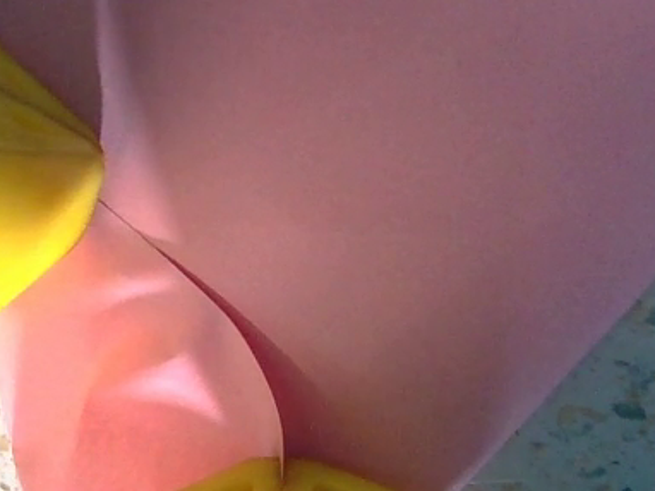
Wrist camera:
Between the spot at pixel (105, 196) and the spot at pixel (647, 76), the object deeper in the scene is the spot at pixel (105, 196).
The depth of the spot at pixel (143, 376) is 9.4 cm.
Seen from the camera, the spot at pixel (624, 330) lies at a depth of 7.7 cm.
